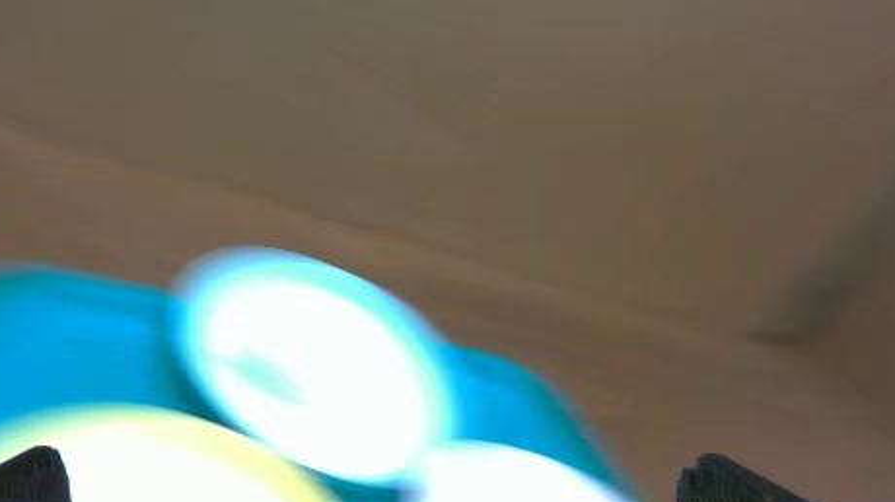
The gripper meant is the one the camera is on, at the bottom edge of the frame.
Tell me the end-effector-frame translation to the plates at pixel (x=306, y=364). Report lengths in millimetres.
Move the gripper 45 millimetres left, 169 millimetres down and 266 millimetres forward.
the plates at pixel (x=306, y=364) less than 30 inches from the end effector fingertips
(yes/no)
Yes
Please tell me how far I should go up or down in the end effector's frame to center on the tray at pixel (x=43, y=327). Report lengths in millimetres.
The TCP, moving up or down in the tool frame to center on the tray at pixel (x=43, y=327), needs to go 115 millimetres down.
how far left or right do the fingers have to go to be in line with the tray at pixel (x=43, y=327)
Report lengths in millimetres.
That's 184 millimetres left.
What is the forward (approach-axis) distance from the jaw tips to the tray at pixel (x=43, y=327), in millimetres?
About 225 millimetres.
